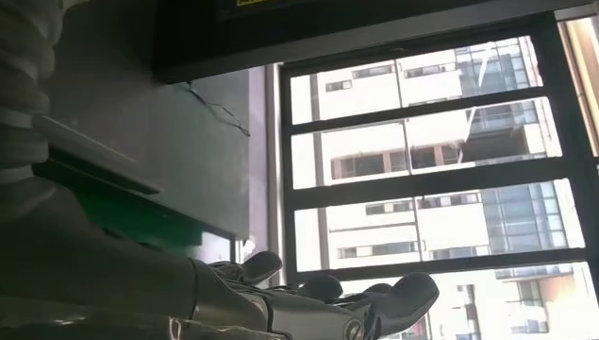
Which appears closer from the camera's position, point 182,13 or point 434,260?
point 182,13

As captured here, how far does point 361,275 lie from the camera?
8.018 feet

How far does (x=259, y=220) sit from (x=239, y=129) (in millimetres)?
1722

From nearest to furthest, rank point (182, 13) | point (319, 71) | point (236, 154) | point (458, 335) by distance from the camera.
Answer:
point (182, 13) < point (236, 154) < point (458, 335) < point (319, 71)

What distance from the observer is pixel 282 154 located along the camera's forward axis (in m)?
2.905

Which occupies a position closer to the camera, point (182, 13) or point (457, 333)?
point (182, 13)

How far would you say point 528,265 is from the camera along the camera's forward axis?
215.6 centimetres

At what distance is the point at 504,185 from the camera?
235.3 centimetres

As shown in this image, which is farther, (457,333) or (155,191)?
(457,333)

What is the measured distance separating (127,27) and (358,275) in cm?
218.9

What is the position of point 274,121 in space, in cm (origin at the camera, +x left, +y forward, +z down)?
(17.3, 290.3, -34.1)

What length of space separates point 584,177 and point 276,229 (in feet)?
6.132

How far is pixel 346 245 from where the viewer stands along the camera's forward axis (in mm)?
2535

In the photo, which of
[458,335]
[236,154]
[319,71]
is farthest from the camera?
[319,71]

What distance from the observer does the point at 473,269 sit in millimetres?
2246

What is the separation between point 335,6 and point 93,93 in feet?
0.914

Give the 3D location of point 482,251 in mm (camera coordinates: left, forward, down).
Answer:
(-1059, 2264, 472)

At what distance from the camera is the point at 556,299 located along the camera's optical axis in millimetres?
2053

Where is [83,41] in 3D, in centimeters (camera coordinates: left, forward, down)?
(22.3, 43.9, -13.4)

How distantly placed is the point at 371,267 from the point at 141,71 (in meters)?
2.143

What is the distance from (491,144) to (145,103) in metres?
2.389

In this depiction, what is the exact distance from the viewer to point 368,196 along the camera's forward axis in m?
2.598

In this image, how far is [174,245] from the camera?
2.087 feet
